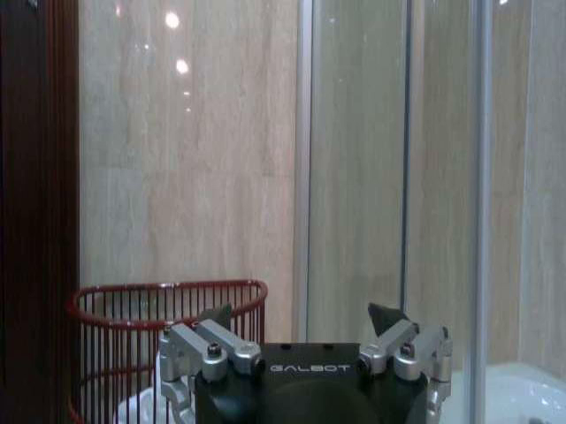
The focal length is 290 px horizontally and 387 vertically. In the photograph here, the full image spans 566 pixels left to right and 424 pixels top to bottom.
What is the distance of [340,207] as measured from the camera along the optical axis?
0.601 meters

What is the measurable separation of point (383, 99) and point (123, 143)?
55.7 centimetres

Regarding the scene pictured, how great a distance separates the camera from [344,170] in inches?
23.15

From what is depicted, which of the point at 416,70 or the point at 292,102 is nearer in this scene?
the point at 416,70

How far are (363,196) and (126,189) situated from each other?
0.519 m

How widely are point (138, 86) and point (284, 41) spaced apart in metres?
0.369

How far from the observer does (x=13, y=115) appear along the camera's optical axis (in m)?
0.666

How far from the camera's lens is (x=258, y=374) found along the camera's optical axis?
0.130 metres

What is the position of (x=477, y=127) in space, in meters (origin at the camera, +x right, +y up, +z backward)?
(0.232, 0.081, -0.343)

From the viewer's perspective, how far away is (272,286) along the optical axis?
74.9cm

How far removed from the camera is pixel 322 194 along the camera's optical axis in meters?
0.677

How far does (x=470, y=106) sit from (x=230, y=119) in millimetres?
521

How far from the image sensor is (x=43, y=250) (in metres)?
0.599

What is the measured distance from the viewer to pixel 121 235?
646mm

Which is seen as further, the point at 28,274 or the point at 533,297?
the point at 533,297

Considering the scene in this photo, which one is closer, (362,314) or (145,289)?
(362,314)

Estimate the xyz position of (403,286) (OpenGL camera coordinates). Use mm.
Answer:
(173, -77, -417)

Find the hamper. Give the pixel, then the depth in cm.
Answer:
(132, 344), 47.2 cm
